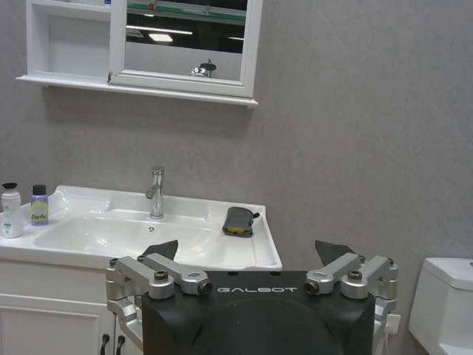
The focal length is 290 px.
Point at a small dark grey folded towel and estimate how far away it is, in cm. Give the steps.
Position in the image: (238, 222)
Edge pixels: (226, 218), (251, 226)
Size in pixels = √((251 - 226)² + (226 - 218)²) = 26 px
True size ≈ 9.3 cm
Distance from the camera = focal length · true size / size in pixels = 290 · 9.3 / 26 = 103.7 cm
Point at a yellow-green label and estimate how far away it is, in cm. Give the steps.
Position in the image: (39, 205)
Edge pixels: (39, 201), (39, 221)
Size in pixels = 221 - 201 = 20 px
True size ≈ 6.0 cm
Distance from the camera = focal length · true size / size in pixels = 290 · 6.0 / 20 = 87.0 cm
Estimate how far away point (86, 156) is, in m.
1.089
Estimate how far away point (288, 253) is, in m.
1.154
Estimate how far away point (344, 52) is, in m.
1.022
